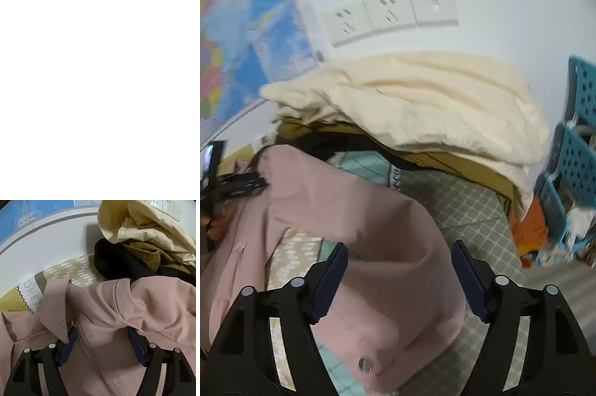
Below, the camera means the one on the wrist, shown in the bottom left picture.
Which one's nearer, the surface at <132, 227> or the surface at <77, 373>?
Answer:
The surface at <77, 373> is nearer the lens.
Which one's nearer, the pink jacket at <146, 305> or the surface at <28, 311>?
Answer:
The pink jacket at <146, 305> is nearer the lens.
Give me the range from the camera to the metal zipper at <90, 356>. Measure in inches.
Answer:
About 3.7 inches.
